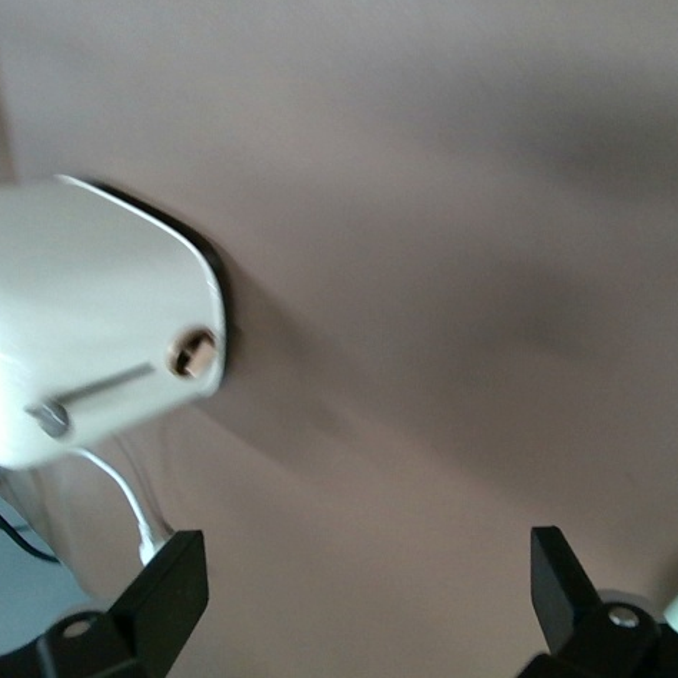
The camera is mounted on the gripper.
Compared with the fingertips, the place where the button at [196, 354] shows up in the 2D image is higher.
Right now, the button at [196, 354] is 10.7 in from the gripper tips.
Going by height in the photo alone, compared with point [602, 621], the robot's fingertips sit higher.
